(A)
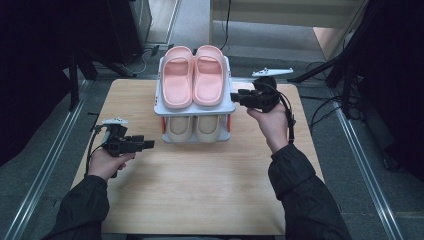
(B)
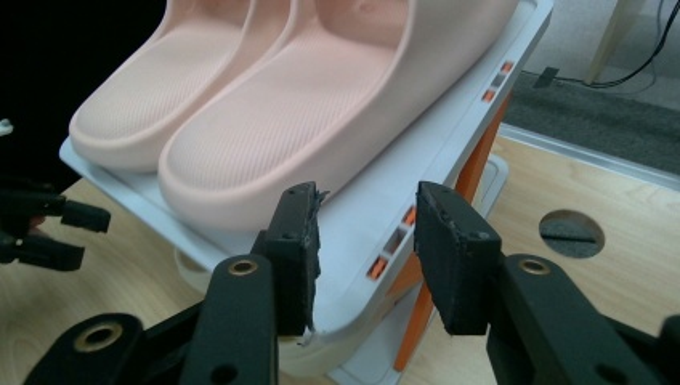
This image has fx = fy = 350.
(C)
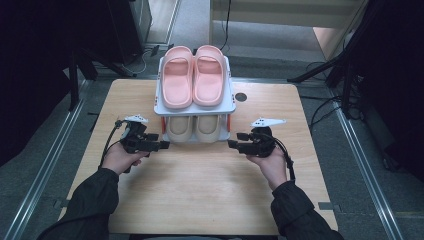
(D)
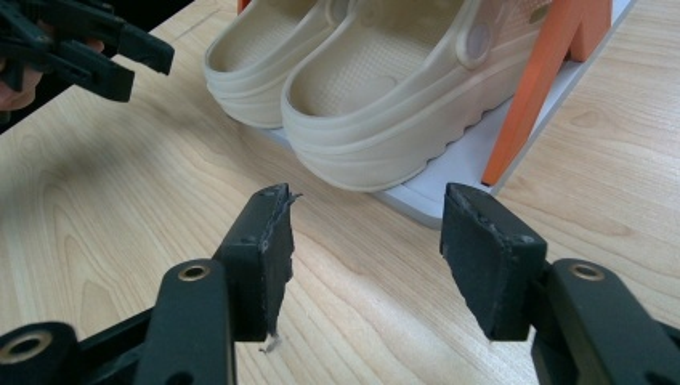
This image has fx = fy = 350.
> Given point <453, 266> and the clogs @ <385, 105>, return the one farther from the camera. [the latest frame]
the clogs @ <385, 105>
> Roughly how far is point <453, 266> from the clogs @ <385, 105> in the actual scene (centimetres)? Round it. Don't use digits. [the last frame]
nine centimetres
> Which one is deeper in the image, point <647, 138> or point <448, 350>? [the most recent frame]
point <647, 138>
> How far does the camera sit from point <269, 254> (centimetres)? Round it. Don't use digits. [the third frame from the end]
seven centimetres
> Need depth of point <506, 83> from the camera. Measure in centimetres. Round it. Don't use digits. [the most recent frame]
twenty centimetres
